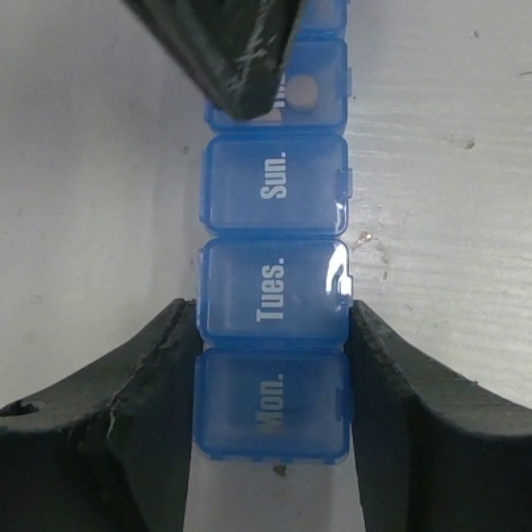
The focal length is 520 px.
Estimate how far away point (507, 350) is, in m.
0.150
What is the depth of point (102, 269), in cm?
16.2
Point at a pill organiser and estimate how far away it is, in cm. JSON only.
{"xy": [277, 403], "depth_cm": 13.0}
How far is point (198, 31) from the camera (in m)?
0.087
